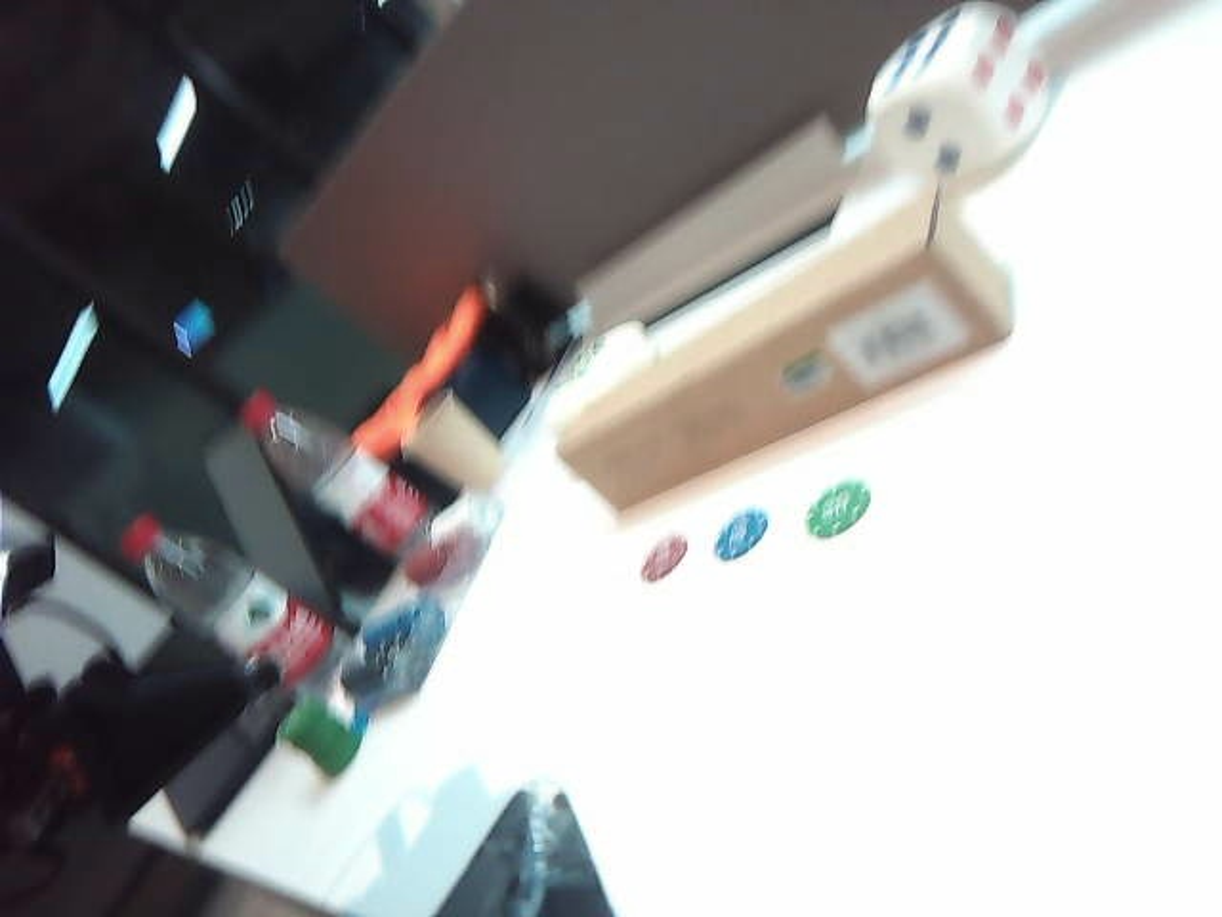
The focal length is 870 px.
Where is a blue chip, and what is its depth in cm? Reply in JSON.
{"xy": [745, 530], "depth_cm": 47.7}
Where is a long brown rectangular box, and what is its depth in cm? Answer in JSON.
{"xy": [898, 297], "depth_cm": 42.7}
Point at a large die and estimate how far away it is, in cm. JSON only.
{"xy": [961, 94], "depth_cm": 52.7}
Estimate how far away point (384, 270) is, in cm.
114.4
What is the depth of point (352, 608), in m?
0.897
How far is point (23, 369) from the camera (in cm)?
287.3
